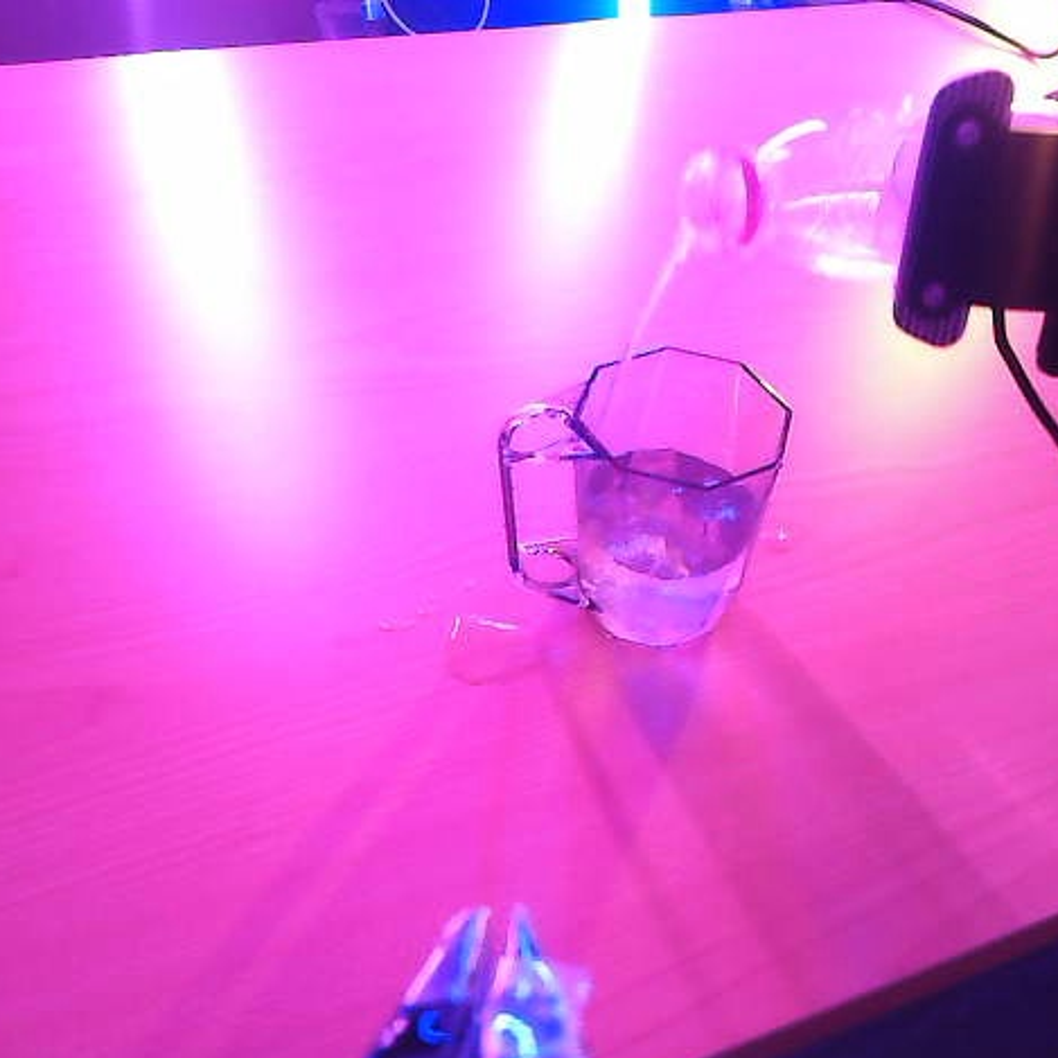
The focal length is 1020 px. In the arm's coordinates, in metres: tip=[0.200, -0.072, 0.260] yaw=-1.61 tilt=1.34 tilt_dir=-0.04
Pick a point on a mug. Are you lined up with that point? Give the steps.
Mug: at (675, 501)
Where the gripper would land if lowered straight down: below the picture
Error right in the picture: about 0.037 m
Error up in the picture: about 0.230 m
Picture right, in the arm's axes = (cos(yaw), sin(yaw)) = (cos(-1.61), sin(-1.61)) = (-0.039, -0.999)
Picture up, in the arm's axes = (-sin(yaw), cos(yaw)) = (0.999, -0.039)
Move = error right * picture right + error up * picture up = 0.037 * (-0.039, -0.999) + 0.230 * (0.999, -0.039) = (0.228, -0.046) m
Target = tip + move = (0.200, -0.072) + (0.228, -0.046) = (0.428, -0.118) m
Distance to move = sqrt(0.228^2 + (-0.046)^2) = 0.233 m
Lined up (within 0.02 m)? 0.233 >= 0.02, so no
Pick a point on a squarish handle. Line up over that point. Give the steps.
Squarish handle: at (531, 501)
Where the gripper would land if lowered straight down: below the picture
Error right in the picture: about -0.020 m
Error up in the picture: about 0.326 m
Picture right, in the arm's axes = (cos(yaw), sin(yaw)) = (cos(-1.61), sin(-1.61)) = (-0.039, -0.999)
Picture up, in the arm's axes = (-sin(yaw), cos(yaw)) = (0.999, -0.039)
Move = error right * picture right + error up * picture up = -0.020 * (-0.039, -0.999) + 0.326 * (0.999, -0.039) = (0.326, 0.007) m
Target = tip + move = (0.200, -0.072) + (0.326, 0.007) = (0.526, -0.065) m
Distance to move = sqrt(0.326^2 + 0.007^2) = 0.326 m
Lined up to begin with (within 0.02 m)? 0.326 >= 0.02, so no
